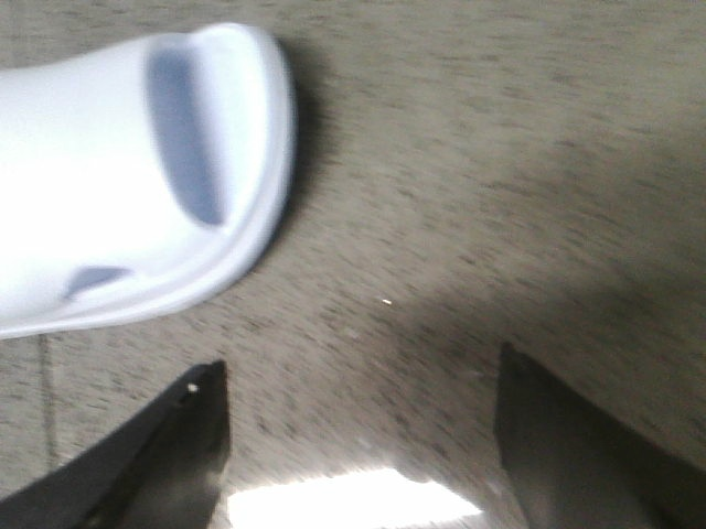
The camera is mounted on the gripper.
farther one between the spot at pixel (698, 72) and the spot at pixel (368, 87): the spot at pixel (368, 87)
greater camera distance (the spot at pixel (188, 93), the spot at pixel (611, 330)): the spot at pixel (188, 93)
the spot at pixel (426, 257) distance to camera: 0.206 m
the spot at pixel (698, 424) depth from viewpoint: 0.170 m
